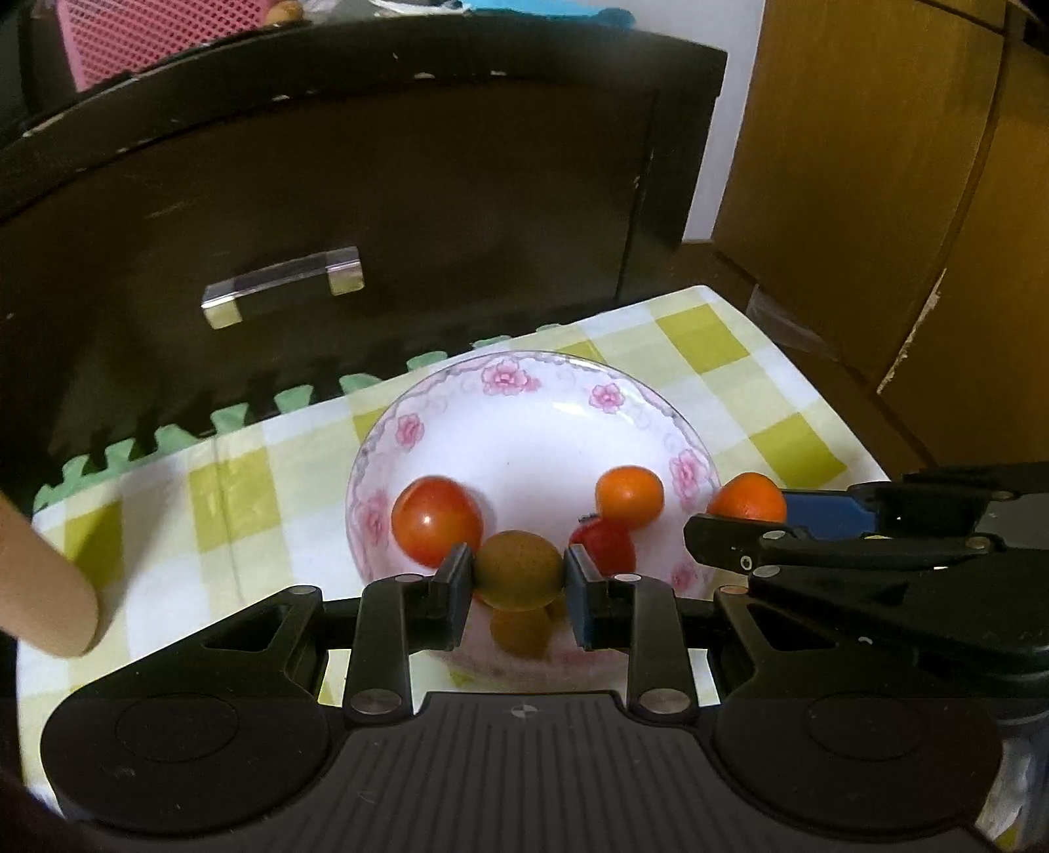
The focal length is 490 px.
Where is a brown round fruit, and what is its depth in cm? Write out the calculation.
Location: (518, 573)
Edges: (518, 531), (518, 611)
Span in pixels = 611 - 531 = 80 px
Real span ≈ 2.5 cm
Distance = focal length * real span / span in pixels = 490 * 2.5 / 80 = 15.3 cm
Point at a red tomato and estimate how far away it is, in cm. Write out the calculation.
Location: (435, 514)
Edges: (394, 537), (474, 503)
Span in pixels = sqrt((474 - 394)^2 + (537 - 503)^2) = 87 px
Real span ≈ 3.9 cm
Distance = focal length * real span / span in pixels = 490 * 3.9 / 87 = 22.0 cm
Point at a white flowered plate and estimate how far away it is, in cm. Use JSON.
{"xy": [526, 428], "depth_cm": 28.0}
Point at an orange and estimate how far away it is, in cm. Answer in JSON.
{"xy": [752, 496], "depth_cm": 16.2}
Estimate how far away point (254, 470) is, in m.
0.258
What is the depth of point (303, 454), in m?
0.268
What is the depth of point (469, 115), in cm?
21.2
